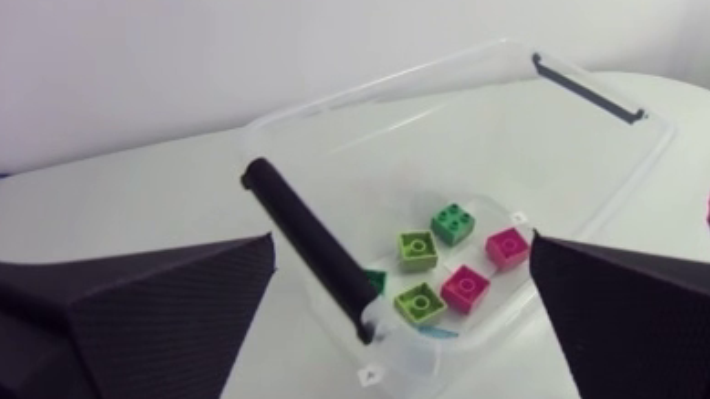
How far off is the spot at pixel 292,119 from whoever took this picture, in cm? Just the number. 26.0
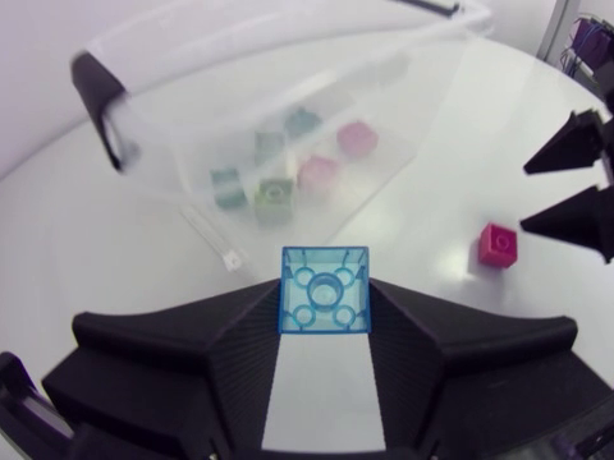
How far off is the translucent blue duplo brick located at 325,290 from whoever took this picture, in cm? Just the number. 10.2
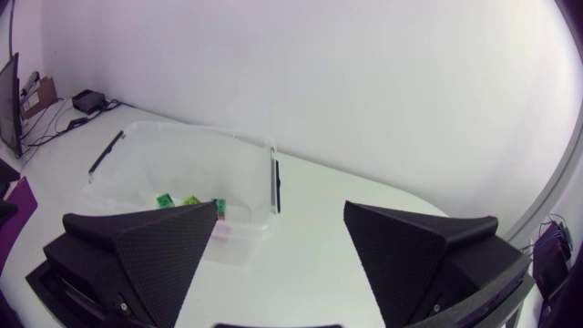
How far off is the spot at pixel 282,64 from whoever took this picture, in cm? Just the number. 47.5
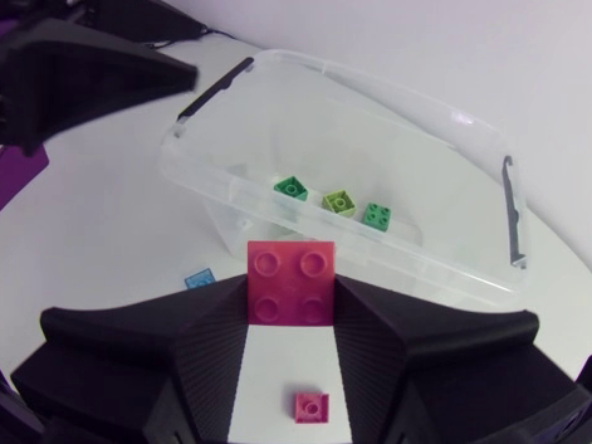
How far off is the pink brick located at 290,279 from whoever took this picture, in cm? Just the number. 10.0
